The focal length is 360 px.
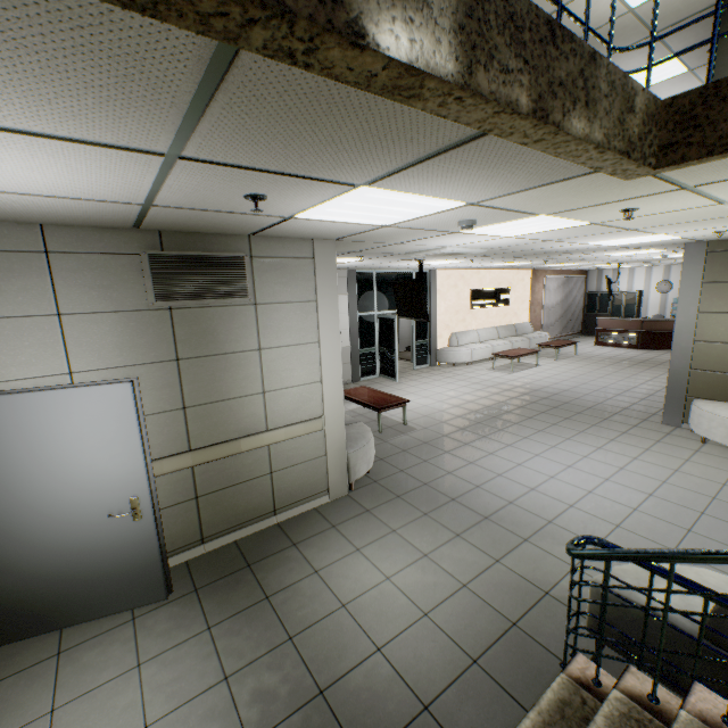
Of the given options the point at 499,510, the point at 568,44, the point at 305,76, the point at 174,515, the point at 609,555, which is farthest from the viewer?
the point at 499,510

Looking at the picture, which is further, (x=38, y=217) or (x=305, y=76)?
(x=38, y=217)

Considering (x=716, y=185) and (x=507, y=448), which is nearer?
(x=716, y=185)

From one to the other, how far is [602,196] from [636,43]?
666 cm

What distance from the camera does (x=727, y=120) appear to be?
1.53m

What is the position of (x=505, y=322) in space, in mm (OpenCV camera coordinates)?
(5848, -1715, 15031)

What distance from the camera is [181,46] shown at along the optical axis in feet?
2.91

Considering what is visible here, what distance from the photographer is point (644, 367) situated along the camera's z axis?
11.4 metres

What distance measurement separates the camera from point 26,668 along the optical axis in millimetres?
2744

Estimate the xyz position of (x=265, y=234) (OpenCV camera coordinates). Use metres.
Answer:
(-1.01, -1.32, 3.73)

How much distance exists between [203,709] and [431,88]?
3.59m

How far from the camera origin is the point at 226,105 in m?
1.17

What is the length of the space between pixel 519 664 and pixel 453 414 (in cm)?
540

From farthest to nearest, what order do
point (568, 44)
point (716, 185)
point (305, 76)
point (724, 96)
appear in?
point (716, 185), point (724, 96), point (568, 44), point (305, 76)

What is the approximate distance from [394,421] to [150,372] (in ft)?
16.6

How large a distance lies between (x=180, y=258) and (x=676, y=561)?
4151 mm

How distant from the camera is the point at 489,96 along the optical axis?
1021 millimetres

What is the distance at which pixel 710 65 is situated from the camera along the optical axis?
5.49 ft

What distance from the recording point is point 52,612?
2.98 meters

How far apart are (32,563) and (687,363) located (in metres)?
9.24

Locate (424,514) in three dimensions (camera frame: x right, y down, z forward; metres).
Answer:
(0.74, 1.83, 4.42)

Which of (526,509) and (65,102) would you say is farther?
(526,509)

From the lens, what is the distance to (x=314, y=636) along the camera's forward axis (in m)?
2.91
